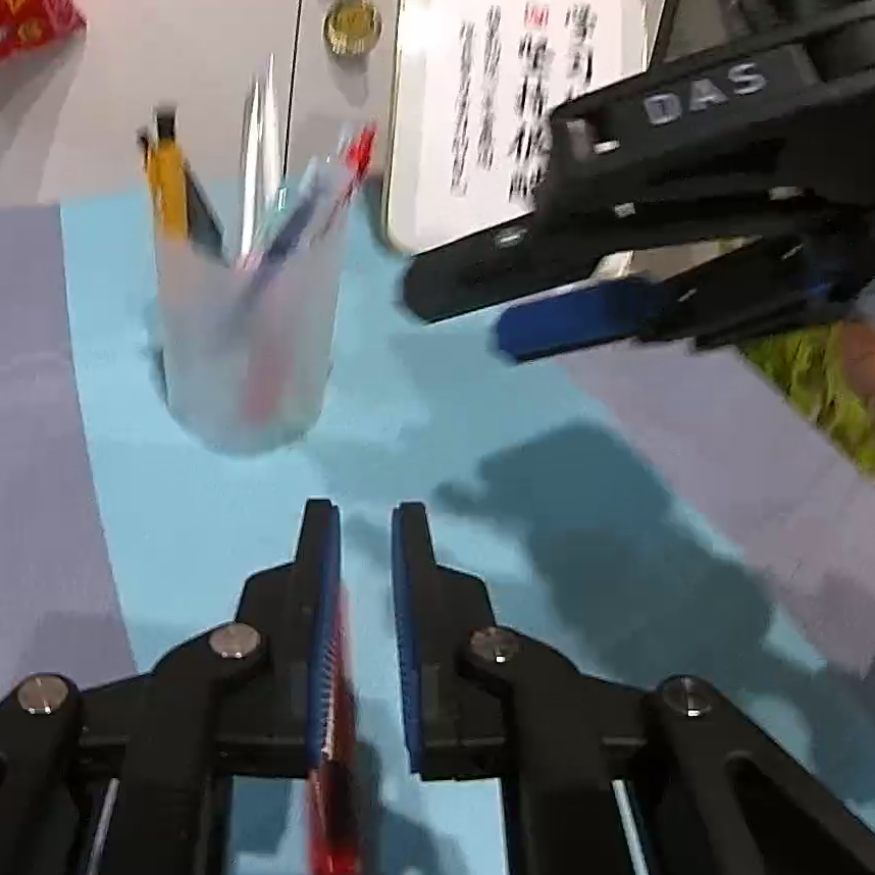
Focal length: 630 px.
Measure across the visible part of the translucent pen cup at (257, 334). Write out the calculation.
Real span ≈ 7.1 cm
Edges: (160, 340), (332, 330)
Span in pixels = √((332 - 160)² + (340 - 330)²) = 172 px
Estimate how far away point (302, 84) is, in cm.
64.5
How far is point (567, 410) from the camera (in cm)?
31.4
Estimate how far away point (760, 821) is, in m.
0.045
